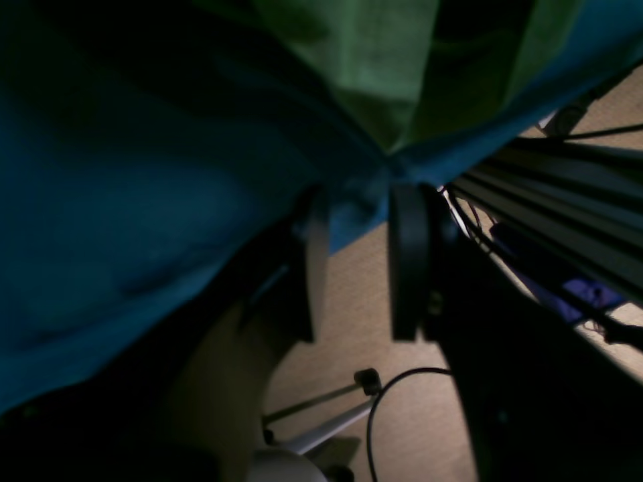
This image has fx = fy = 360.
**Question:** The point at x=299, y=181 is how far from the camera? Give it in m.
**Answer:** around 0.142 meters

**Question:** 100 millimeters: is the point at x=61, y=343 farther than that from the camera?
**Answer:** yes

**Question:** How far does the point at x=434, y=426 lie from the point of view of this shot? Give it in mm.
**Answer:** around 1108 millimeters

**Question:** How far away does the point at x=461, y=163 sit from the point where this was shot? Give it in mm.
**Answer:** around 148 millimeters

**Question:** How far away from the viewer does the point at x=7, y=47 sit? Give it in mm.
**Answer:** around 130 millimeters

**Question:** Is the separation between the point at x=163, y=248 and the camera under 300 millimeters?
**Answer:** yes

